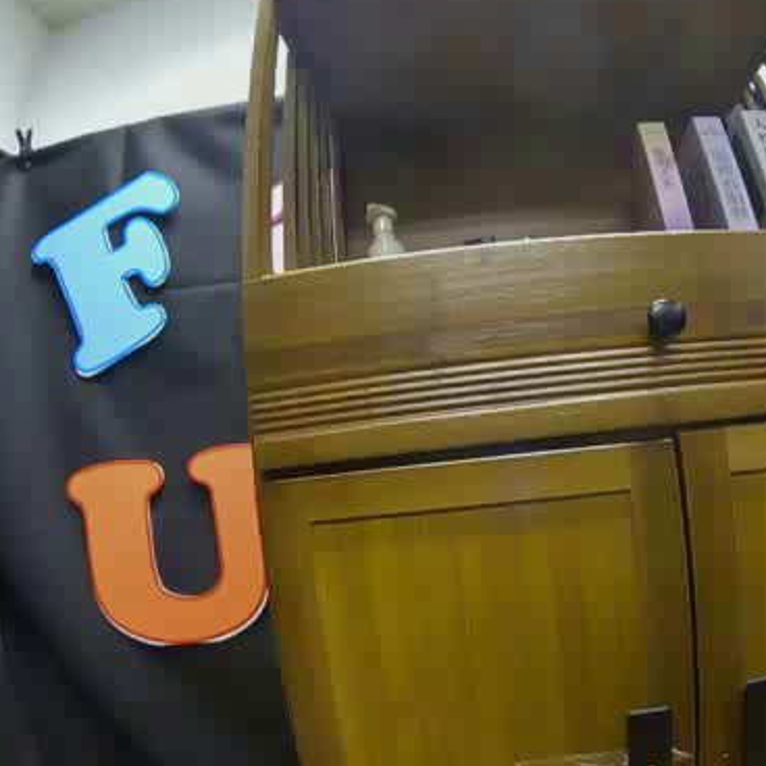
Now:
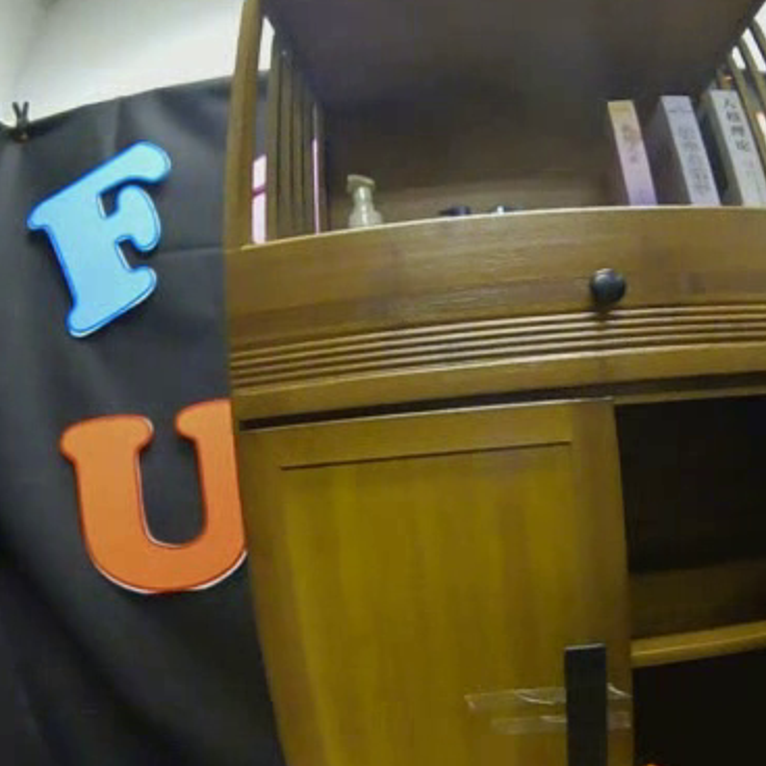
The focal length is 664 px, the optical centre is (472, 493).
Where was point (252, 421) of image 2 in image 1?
[280, 470]
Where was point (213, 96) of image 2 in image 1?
[223, 124]
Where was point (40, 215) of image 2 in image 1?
[45, 248]
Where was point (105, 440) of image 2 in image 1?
[113, 486]
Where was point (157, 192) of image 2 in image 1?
[165, 224]
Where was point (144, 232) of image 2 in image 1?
[153, 266]
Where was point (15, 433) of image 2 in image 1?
[20, 478]
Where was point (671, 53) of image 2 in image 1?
[699, 71]
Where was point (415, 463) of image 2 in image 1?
[459, 513]
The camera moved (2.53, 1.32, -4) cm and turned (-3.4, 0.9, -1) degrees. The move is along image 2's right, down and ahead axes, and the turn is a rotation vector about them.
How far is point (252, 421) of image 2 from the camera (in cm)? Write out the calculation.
In image 1: (280, 470)
Lens distortion: too large to triangulate
Estimated depth ≈ 46.2 cm
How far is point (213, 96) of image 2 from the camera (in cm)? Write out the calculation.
In image 1: (223, 124)
Lens distortion: too large to triangulate
Estimated depth ≈ 90.9 cm
